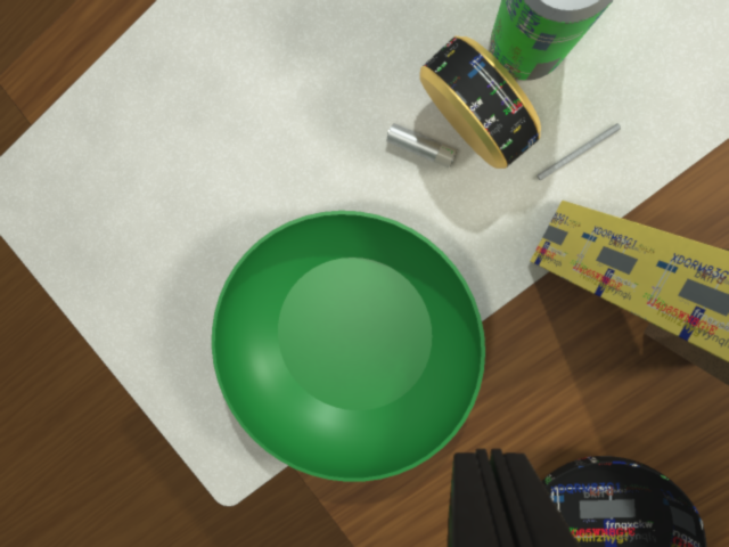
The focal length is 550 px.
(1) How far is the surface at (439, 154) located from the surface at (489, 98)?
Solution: 3.1 in
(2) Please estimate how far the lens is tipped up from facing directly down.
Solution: 10 deg
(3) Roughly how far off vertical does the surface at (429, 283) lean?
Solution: 54 deg
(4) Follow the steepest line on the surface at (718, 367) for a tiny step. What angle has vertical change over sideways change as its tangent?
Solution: 90 deg
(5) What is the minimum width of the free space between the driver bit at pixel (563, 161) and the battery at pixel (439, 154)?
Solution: 2.3 in
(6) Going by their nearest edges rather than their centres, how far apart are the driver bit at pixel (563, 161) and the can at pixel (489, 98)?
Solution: 1.2 in
